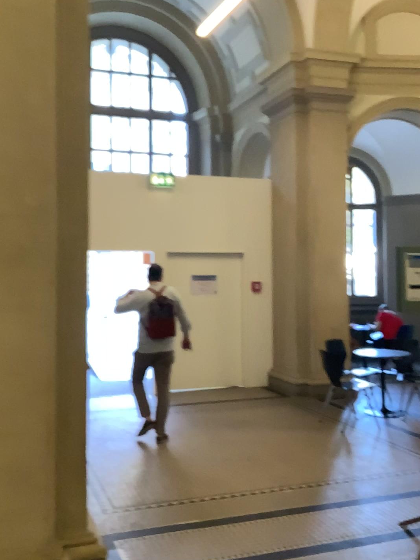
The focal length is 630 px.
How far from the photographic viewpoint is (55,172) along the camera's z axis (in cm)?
334

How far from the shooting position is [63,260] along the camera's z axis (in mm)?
3431

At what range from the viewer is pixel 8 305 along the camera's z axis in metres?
3.14

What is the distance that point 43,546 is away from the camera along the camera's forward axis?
3235 millimetres

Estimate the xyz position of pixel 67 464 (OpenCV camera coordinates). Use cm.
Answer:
(-75, 97, 341)

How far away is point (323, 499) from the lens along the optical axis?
4.54m

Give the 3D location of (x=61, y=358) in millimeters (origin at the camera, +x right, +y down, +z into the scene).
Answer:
(-787, 412, 3386)

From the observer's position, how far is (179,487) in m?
4.83

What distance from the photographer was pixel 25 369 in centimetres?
320

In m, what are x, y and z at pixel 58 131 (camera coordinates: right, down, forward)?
(-0.81, -0.79, 3.34)

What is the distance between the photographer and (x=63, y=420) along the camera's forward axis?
3387 mm

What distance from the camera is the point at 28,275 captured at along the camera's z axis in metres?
3.21
